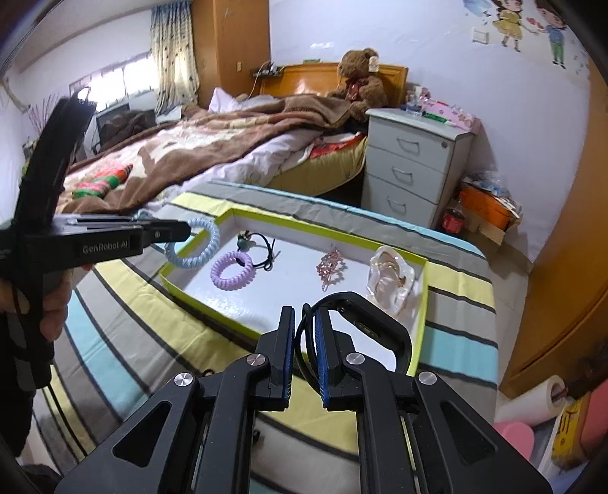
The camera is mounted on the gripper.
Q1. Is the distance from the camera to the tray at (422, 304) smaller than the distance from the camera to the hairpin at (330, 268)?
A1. Yes.

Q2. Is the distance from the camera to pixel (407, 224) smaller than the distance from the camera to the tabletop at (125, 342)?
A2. No.

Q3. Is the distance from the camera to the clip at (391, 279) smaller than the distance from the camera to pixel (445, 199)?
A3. Yes.

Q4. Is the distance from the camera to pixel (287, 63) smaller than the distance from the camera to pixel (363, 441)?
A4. No.

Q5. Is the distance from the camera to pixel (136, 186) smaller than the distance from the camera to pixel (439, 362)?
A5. No.

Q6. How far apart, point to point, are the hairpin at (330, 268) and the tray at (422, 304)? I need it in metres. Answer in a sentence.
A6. The hairpin at (330, 268) and the tray at (422, 304) sit about 0.114 metres from each other.

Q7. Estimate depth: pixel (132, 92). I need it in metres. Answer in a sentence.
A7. Looking through the camera, pixel (132, 92) is about 1.565 metres away.

